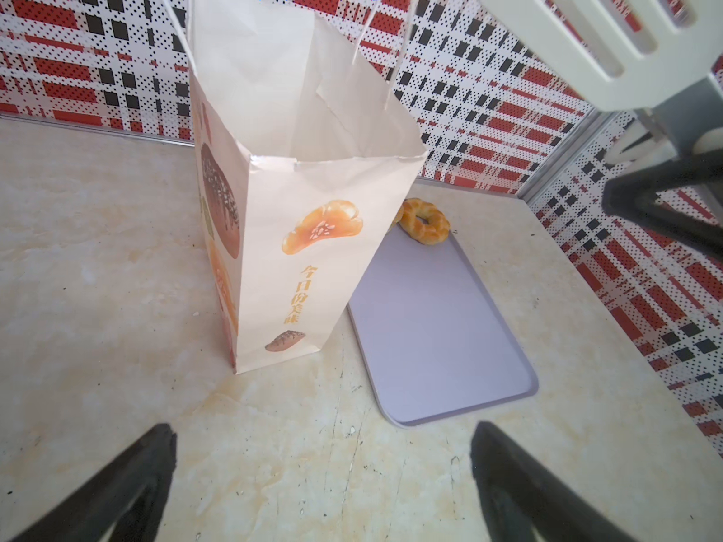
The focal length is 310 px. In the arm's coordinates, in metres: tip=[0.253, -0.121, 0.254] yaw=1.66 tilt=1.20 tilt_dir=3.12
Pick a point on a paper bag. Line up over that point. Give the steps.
Paper bag: at (305, 197)
Going straight down, the gripper lands at: (244, 518)
Error right in the picture ≈ -0.008 m (measured in the arm's xy plane; from this camera angle, the point appears right of the landing spot)
Error up in the picture ≈ 0.117 m
Picture right, in the arm's axes = (cos(yaw), sin(yaw)) = (cos(1.66), sin(1.66)) = (-0.089, 0.996)
Picture up, in the arm's axes = (-sin(yaw), cos(yaw)) = (-0.996, -0.089)
Move = error right × picture right + error up × picture up = -0.008 × (-0.089, 0.996) + 0.117 × (-0.996, -0.089) = (-0.116, -0.018) m
Target = tip + move = (0.253, -0.121) + (-0.116, -0.018) = (0.137, -0.139) m
Length of the move = √((-0.116)² + (-0.018)²) = 0.117 m
Lined up to begin with (within 0.02 m)? 0.117 ≥ 0.02, so no
